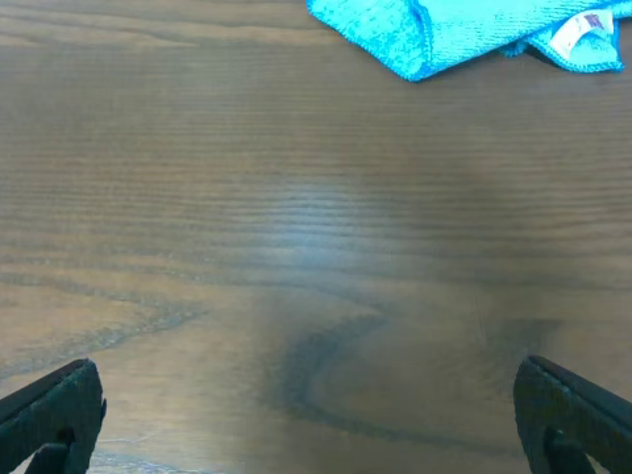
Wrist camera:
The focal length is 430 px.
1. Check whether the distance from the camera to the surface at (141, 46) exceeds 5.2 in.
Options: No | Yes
Yes
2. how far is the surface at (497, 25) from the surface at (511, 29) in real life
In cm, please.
0.9 cm
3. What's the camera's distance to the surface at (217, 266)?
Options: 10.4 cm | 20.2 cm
20.2 cm
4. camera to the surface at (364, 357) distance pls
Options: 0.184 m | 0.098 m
0.184 m
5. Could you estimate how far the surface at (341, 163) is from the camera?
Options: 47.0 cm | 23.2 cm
23.2 cm
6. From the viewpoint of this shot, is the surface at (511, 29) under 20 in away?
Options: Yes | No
Yes
